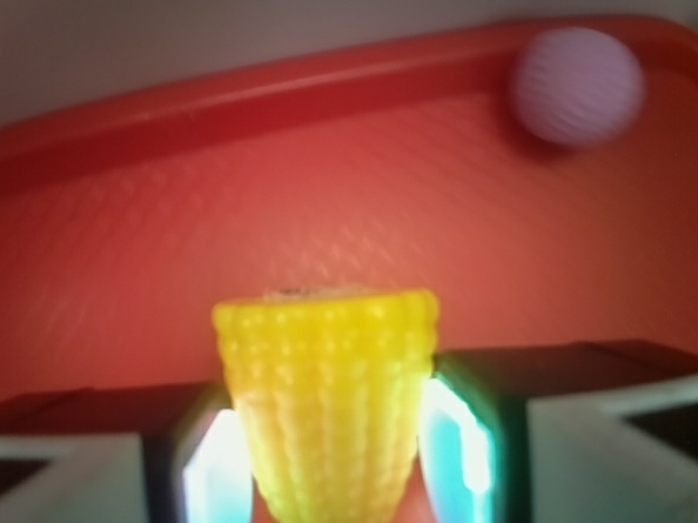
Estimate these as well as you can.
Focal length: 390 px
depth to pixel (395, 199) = 14.7 cm.
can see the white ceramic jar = Nope.
